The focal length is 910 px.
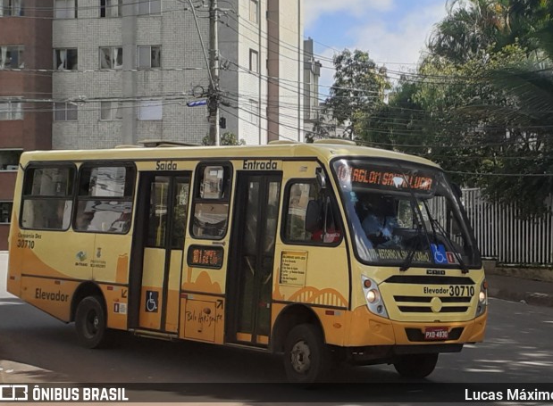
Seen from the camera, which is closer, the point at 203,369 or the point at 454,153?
the point at 203,369

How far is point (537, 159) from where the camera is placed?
26308mm

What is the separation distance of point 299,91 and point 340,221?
44.2 metres

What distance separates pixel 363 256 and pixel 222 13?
33.6m

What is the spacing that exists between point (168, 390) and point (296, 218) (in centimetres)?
247

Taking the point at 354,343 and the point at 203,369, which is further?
the point at 203,369

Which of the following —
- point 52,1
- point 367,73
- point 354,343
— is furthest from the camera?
point 367,73

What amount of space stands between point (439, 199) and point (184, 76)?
34881 mm

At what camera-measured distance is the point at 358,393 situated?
10126 millimetres

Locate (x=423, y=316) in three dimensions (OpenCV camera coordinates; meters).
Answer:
(1.63, 1.25, 10.01)

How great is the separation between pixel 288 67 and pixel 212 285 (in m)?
41.7

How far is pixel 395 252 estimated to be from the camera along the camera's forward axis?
1008 centimetres

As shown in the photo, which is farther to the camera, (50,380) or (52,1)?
(52,1)

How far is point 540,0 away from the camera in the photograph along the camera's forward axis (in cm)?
3041

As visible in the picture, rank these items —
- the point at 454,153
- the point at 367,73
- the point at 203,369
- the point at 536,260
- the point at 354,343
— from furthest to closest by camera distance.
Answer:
the point at 367,73 → the point at 454,153 → the point at 536,260 → the point at 203,369 → the point at 354,343

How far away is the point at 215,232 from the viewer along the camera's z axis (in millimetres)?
11667

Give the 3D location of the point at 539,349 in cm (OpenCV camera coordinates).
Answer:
(415, 232, 1430)

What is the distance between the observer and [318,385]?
33.2 feet

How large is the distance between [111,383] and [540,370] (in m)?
5.61

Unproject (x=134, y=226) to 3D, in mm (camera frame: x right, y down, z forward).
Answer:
(-2040, 334, 13006)

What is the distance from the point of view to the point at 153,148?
13285mm

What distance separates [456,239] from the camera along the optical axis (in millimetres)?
10839

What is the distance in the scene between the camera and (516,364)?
1255 cm
